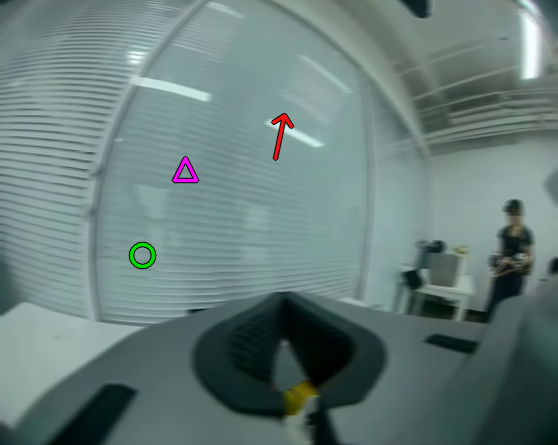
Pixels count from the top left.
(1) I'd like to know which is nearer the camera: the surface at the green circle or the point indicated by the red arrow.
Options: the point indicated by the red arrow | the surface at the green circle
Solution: the surface at the green circle
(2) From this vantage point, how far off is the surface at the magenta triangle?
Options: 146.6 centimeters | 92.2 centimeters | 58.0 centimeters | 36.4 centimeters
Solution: 36.4 centimeters
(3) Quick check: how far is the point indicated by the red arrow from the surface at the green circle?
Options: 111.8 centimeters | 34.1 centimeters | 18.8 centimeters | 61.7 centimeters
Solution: 61.7 centimeters
